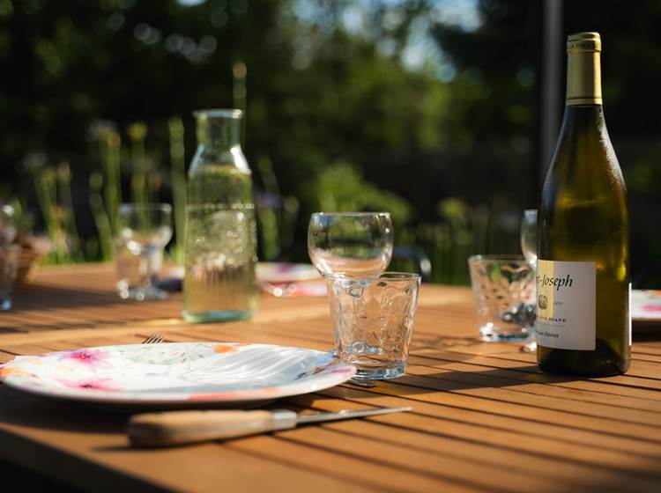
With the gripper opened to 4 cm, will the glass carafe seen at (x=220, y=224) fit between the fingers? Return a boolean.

false

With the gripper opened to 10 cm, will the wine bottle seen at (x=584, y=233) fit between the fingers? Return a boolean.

true

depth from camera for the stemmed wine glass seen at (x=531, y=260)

Depth: 136.9 cm.

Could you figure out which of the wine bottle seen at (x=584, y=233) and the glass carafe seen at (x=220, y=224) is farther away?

The farther one is the glass carafe.

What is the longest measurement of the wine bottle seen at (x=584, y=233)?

Probably 30.2 cm.

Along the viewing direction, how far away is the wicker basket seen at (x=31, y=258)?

I'd say 190.5 cm.

